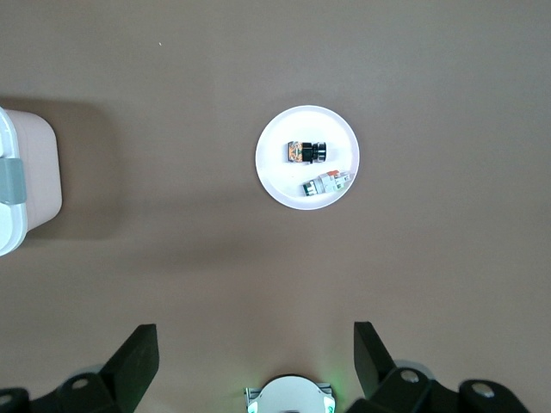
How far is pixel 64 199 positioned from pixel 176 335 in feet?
1.134

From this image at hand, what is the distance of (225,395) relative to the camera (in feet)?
2.354

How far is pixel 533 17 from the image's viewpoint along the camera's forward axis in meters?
0.559

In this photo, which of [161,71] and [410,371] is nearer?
[410,371]

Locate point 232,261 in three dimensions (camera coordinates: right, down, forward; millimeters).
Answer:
(-88, 106, 651)

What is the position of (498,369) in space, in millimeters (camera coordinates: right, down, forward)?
(475, 347, 707)

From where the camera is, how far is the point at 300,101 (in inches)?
23.14

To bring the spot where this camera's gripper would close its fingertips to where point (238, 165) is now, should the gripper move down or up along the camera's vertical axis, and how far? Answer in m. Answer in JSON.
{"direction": "up", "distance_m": 0.137}

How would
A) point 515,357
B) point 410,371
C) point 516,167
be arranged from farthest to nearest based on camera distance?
point 515,357, point 516,167, point 410,371

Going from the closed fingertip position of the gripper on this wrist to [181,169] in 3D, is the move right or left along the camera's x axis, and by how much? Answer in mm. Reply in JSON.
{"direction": "left", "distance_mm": 166}

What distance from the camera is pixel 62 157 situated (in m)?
0.604

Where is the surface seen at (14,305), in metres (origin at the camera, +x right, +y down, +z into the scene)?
(-0.532, 0.197, 0.667)

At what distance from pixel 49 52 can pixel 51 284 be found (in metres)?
0.433

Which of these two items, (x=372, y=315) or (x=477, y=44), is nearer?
(x=477, y=44)

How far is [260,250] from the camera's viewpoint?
64.6 centimetres

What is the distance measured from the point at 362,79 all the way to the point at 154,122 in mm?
376

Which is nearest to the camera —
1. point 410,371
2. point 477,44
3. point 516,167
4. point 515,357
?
point 410,371

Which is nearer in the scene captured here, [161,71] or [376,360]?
[376,360]

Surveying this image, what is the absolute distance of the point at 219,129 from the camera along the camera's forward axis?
0.597 metres

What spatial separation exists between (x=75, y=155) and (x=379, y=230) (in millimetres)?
583

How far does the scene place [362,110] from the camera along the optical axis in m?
0.592

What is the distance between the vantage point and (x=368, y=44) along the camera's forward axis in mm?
568

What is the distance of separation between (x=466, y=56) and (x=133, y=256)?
27.92 inches

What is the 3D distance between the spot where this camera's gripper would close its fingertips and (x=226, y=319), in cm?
54.8

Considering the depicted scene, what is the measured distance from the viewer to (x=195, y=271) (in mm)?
654

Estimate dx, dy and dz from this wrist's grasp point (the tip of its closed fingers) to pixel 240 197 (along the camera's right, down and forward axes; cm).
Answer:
(-5.8, -7.9, 46.0)

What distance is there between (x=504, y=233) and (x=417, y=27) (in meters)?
0.419
